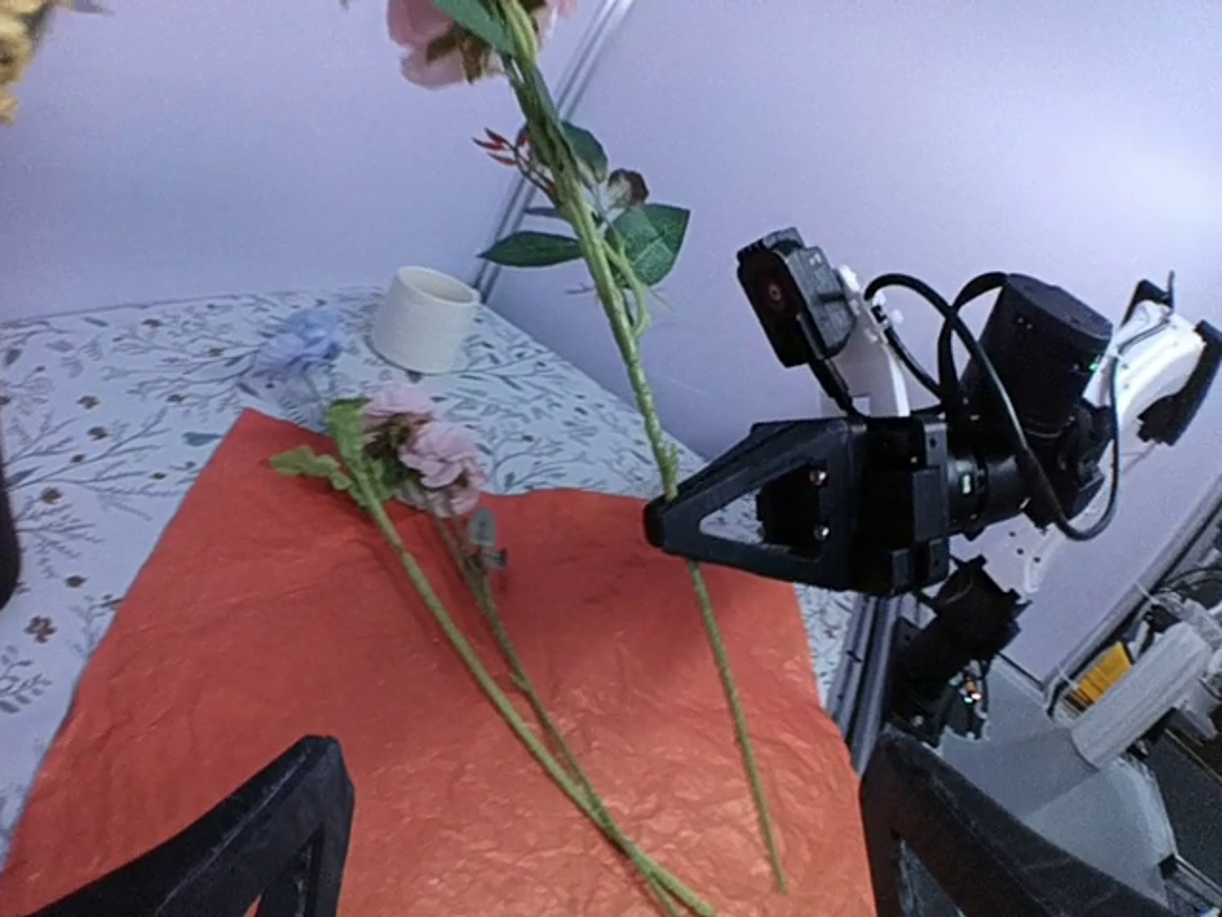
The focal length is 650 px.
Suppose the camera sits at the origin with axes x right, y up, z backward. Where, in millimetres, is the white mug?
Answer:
(-178, 136, -625)
